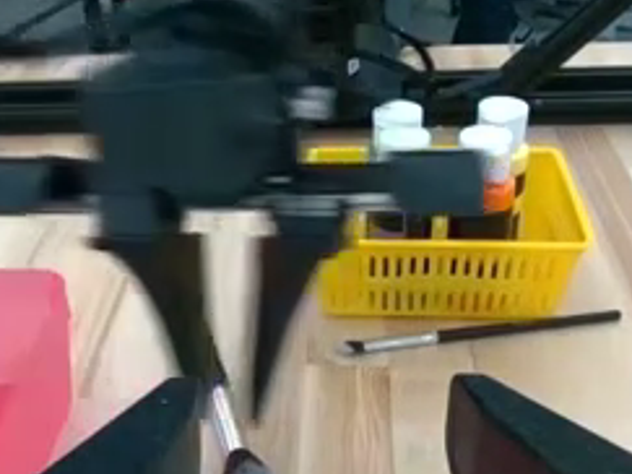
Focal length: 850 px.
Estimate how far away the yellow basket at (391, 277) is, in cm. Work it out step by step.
Real span: about 14.9 cm
Edges: (328, 313), (585, 213)
Span in pixels = sqrt((585 - 328)^2 + (313 - 213)^2) = 276 px
Depth = focal length * real span / span in pixels = 850 * 14.9 / 276 = 45.9 cm
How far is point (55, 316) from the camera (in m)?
0.39
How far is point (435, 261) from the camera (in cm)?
44.1
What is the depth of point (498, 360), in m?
0.44
